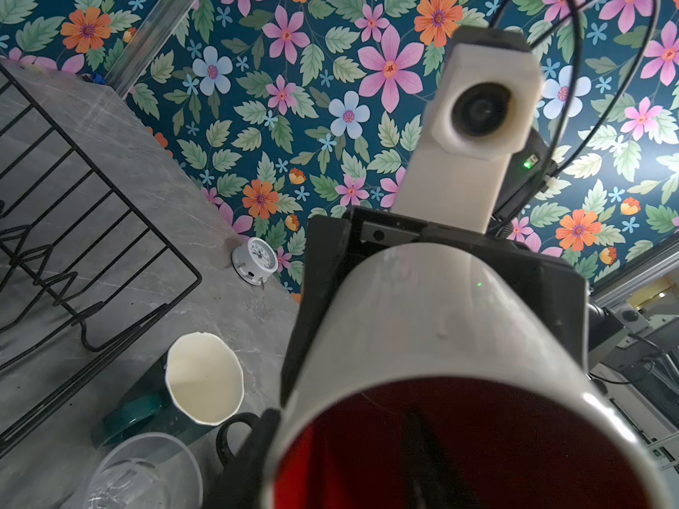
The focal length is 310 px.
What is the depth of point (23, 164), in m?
0.387
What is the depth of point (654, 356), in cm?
54.7
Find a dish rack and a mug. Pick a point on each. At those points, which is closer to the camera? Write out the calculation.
Dish rack: pixel (69, 262), depth ≈ 36.2 cm
Mug: pixel (186, 395), depth ≈ 26.7 cm
Compare the depths: 26.7 < 36.2
Closer to the camera: mug
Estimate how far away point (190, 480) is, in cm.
25.8
